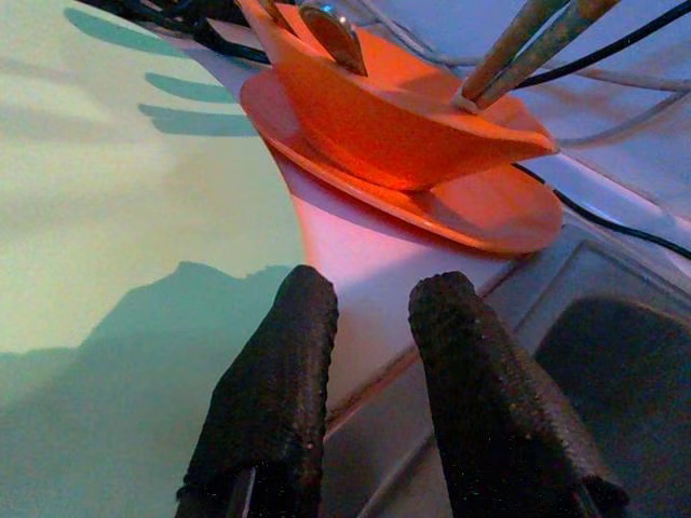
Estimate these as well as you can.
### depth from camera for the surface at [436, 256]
Roughly 21 cm.

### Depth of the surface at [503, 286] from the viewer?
Roughly 22 cm from the viewpoint.

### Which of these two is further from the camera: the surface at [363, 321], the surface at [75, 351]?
The more distant is the surface at [363, 321].

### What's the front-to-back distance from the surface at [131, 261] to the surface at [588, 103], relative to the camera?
The gap is 25 cm.

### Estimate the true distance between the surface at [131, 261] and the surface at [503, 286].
Just about 17 cm.

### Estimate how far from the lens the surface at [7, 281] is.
That's 9 cm.

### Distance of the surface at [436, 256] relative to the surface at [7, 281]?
approx 17 cm

